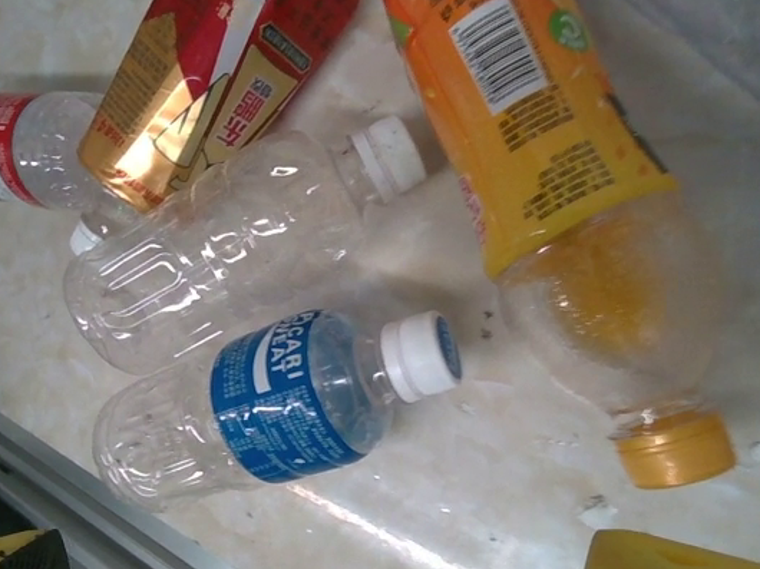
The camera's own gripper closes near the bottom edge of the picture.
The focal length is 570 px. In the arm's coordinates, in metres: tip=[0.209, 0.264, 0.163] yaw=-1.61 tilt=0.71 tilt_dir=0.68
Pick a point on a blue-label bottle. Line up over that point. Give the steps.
Blue-label bottle: at (293, 404)
Going straight down, the gripper lands at: (511, 453)
Offset right in the image ≈ -0.062 m
Offset up in the image ≈ 0.021 m
Image right, in the arm's axes = (cos(yaw), sin(yaw)) = (cos(-1.61), sin(-1.61)) = (-0.039, -0.999)
Image up, in the arm's axes = (-sin(yaw), cos(yaw)) = (0.999, -0.039)
Move = offset right × image right + offset up × image up = -0.062 × (-0.039, -0.999) + 0.021 × (0.999, -0.039) = (0.023, 0.061) m
Goal = tip + move = (0.209, 0.264) + (0.023, 0.061) = (0.232, 0.325) m
Length of the move = √(0.023² + 0.061²) = 0.065 m
Lined up already (within 0.02 m)? 0.065 ≥ 0.02, so no
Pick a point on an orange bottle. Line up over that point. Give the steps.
Orange bottle: at (567, 182)
Going straight down, the gripper lands at: (511, 453)
Offset right in the image ≈ 0.031 m
Offset up in the image ≈ 0.085 m
Image right, in the arm's axes = (cos(yaw), sin(yaw)) = (cos(-1.61), sin(-1.61)) = (-0.039, -0.999)
Image up, in the arm's axes = (-sin(yaw), cos(yaw)) = (0.999, -0.039)
Move = offset right × image right + offset up × image up = 0.031 × (-0.039, -0.999) + 0.085 × (0.999, -0.039) = (0.084, -0.034) m
Goal = tip + move = (0.209, 0.264) + (0.084, -0.034) = (0.293, 0.230) m
Length of the move = √(0.084² + (-0.034)²) = 0.091 m
Lined up already (within 0.02 m)? 0.091 ≥ 0.02, so no
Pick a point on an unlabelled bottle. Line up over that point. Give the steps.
Unlabelled bottle: at (238, 240)
Going straight down, the gripper lands at: (511, 453)
Offset right in the image ≈ -0.093 m
Offset up in the image ≈ 0.086 m
Image right, in the arm's axes = (cos(yaw), sin(yaw)) = (cos(-1.61), sin(-1.61)) = (-0.039, -0.999)
Image up, in the arm's axes = (-sin(yaw), cos(yaw)) = (0.999, -0.039)
Move = offset right × image right + offset up × image up = -0.093 × (-0.039, -0.999) + 0.086 × (0.999, -0.039) = (0.090, 0.090) m
Goal = tip + move = (0.209, 0.264) + (0.090, 0.090) = (0.299, 0.354) m
Length of the move = √(0.090² + 0.090²) = 0.127 m
Lined up already (within 0.02 m)? 0.127 ≥ 0.02, so no
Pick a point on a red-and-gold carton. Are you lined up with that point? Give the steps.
Red-and-gold carton: at (221, 68)
Going straight down, the gripper lands at: (511, 453)
Offset right in the image ≈ -0.099 m
Offset up in the image ≈ 0.158 m
Image right, in the arm's axes = (cos(yaw), sin(yaw)) = (cos(-1.61), sin(-1.61)) = (-0.039, -0.999)
Image up, in the arm's axes = (-sin(yaw), cos(yaw)) = (0.999, -0.039)
Move = offset right × image right + offset up × image up = -0.099 × (-0.039, -0.999) + 0.158 × (0.999, -0.039) = (0.162, 0.093) m
Goal = tip + move = (0.209, 0.264) + (0.162, 0.093) = (0.371, 0.357) m
Length of the move = √(0.162² + 0.093²) = 0.187 m
Lined up (within 0.02 m)? 0.187 ≥ 0.02, so no
